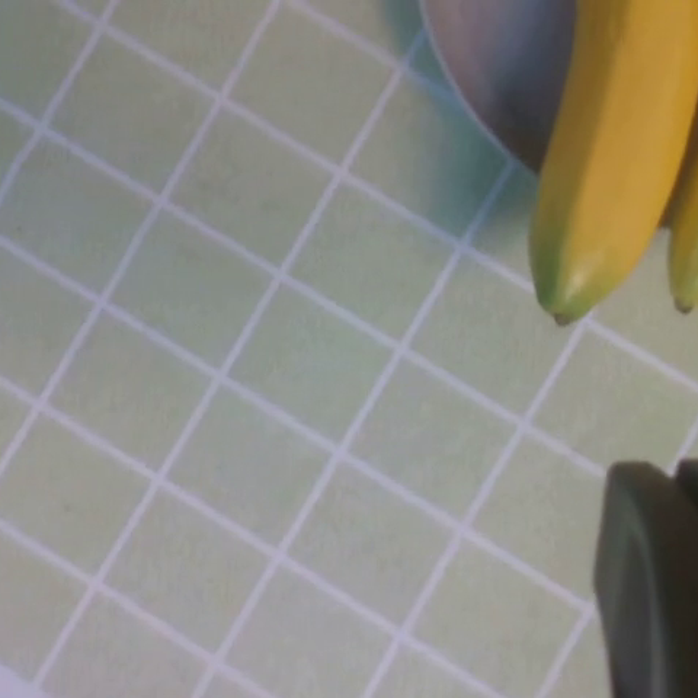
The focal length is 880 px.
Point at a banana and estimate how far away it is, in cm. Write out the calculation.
Pixel: (621, 131)
Opposite edges: (550, 144), (678, 171)
Span in pixels = √((678 − 550)² + (171 − 144)²) = 131 px
Real span ≈ 3.5 cm
Depth = focal length × real span / span in pixels = 880 × 3.5 / 131 = 23.5 cm
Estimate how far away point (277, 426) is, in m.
0.294
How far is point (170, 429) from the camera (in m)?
0.296
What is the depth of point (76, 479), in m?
0.297
